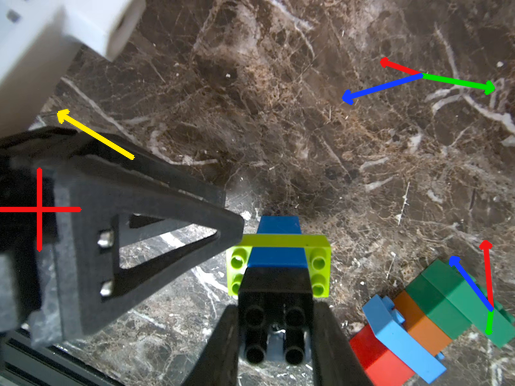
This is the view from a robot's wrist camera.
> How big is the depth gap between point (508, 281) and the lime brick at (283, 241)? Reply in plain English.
The distance from the camera to point (508, 281) exceeds that to the lime brick at (283, 241) by 3.8 centimetres.
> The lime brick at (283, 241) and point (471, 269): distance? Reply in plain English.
Point (471, 269) lies at a distance from the lime brick at (283, 241) of about 18.1 centimetres.
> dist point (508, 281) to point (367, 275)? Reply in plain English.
As the crow flies, point (508, 281) to point (367, 275) is 12.7 centimetres.
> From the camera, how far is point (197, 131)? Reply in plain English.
Point (197, 131) sits 18.0 centimetres from the camera.
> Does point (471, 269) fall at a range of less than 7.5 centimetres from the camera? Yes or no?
No.
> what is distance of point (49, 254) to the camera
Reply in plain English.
From where the picture was taken, point (49, 254) is about 8.0 centimetres away.
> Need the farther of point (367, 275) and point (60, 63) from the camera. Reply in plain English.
Of point (367, 275) and point (60, 63), the one farther from the camera is point (367, 275).
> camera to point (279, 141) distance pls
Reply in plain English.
The distance between the lens and point (279, 141) is 17.4 centimetres.
